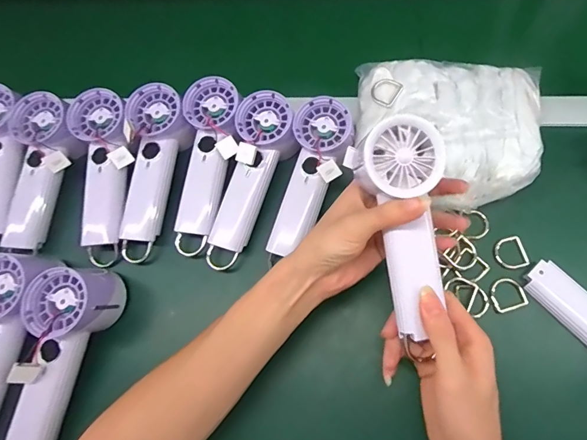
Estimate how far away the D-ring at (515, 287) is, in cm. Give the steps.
Endpoints: (491, 301), (522, 288)
Real size ≈ 3.5 cm
Size in the image = √((522 - 491)² + (301 - 288)²) = 34 px
Focal length ≈ 400 px
Distance = focal length × real size / size in the image = 400 × 3.5 / 34 = 41.2 cm
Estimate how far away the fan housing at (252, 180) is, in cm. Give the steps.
Endpoints: (271, 90), (230, 269)
Real size ≈ 20.1 cm
Size in the image = √((271 - 230)² + (269 - 90)²) = 184 px
Distance = focal length × real size / size in the image = 400 × 20.1 / 184 = 43.7 cm
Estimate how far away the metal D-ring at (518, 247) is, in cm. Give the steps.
Endpoints: (503, 238), (517, 269)
Real size ≈ 3.6 cm
Size in the image = √((517 - 503)² + (269 - 238)²) = 34 px
Distance = focal length × real size / size in the image = 400 × 3.6 / 34 = 42.4 cm
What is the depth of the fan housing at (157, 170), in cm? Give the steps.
Endpoints: (155, 82), (145, 262)
Real size ≈ 20.0 cm
Size in the image = √((155 - 145)² + (262 - 82)²) = 180 px
Distance = focal length × real size / size in the image = 400 × 20.0 / 180 = 44.4 cm
